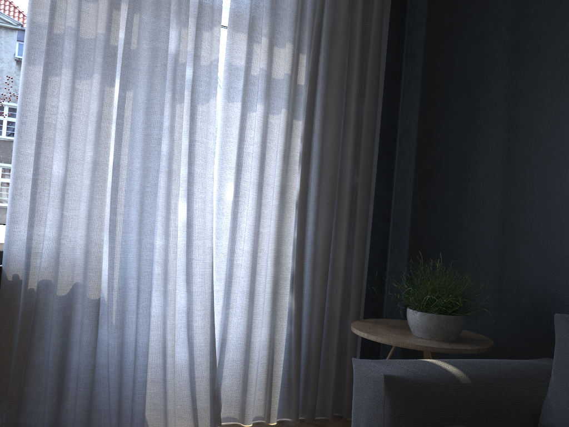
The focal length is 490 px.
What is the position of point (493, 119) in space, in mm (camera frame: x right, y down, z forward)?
(998, -488, 2356)

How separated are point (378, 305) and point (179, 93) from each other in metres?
1.70

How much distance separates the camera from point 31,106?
213 centimetres

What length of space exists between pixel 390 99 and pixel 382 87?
22cm

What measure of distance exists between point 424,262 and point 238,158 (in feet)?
3.85

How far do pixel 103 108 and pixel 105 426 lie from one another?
4.74 feet

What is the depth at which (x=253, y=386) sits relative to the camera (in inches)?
98.2

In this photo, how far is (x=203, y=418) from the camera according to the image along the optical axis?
235 cm

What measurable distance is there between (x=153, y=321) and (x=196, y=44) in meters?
1.33

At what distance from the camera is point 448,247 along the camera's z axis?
2.57 m

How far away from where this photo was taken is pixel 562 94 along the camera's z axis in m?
2.02

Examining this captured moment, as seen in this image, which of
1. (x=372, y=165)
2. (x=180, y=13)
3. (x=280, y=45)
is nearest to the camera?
(x=180, y=13)

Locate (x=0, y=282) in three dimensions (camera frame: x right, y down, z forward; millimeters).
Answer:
(-1223, 264, 2119)

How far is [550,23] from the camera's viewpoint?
2101mm

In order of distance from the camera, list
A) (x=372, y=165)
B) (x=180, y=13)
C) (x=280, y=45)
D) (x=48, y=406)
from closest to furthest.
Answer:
1. (x=48, y=406)
2. (x=180, y=13)
3. (x=280, y=45)
4. (x=372, y=165)

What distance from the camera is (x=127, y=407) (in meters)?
2.28

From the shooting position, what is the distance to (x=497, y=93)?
2346 mm

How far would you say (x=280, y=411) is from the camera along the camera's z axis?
2.61 meters

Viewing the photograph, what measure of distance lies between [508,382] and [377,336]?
0.50 meters

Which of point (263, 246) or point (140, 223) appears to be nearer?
point (140, 223)

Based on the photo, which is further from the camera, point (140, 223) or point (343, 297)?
point (343, 297)

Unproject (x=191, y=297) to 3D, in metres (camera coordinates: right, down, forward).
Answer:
(-0.44, 0.36, 2.33)

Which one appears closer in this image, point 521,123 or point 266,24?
point 521,123
